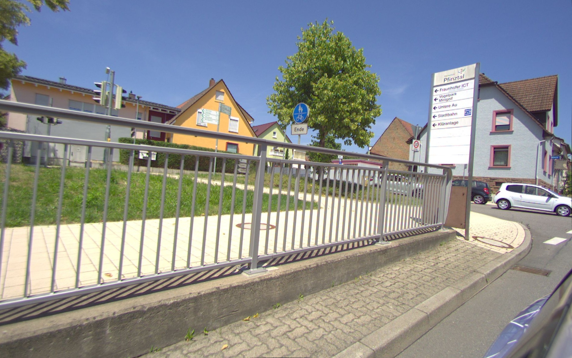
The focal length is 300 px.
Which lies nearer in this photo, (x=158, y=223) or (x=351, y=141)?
(x=158, y=223)

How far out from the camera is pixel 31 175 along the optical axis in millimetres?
6549

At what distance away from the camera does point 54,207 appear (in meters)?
5.46

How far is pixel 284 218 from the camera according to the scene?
659 cm

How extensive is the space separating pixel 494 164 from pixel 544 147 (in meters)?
3.26

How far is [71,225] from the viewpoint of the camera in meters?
4.74

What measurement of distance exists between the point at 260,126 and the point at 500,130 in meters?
42.1

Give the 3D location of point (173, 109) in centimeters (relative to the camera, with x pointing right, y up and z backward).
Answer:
(-1113, 649, -3022)

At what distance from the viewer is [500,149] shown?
2401cm

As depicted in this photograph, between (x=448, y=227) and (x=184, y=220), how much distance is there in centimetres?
602

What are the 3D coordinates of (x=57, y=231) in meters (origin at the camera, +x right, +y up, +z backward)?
(-3.27, -0.78, -4.30)

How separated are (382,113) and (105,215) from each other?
13279mm

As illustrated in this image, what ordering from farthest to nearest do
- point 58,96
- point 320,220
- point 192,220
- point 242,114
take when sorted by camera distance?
point 242,114 > point 58,96 > point 320,220 > point 192,220

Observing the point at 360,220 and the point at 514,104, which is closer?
the point at 360,220

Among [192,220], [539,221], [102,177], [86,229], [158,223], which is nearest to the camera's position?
[86,229]

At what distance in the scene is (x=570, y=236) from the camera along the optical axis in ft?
28.0

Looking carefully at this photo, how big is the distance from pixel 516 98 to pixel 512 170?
667 cm

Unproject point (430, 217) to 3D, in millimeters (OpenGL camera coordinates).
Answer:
(2882, -775, -5755)

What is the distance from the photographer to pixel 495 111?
24317 millimetres

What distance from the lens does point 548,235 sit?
8476mm

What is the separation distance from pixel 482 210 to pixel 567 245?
788 centimetres

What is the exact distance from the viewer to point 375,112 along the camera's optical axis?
1429cm

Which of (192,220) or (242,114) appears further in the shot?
(242,114)
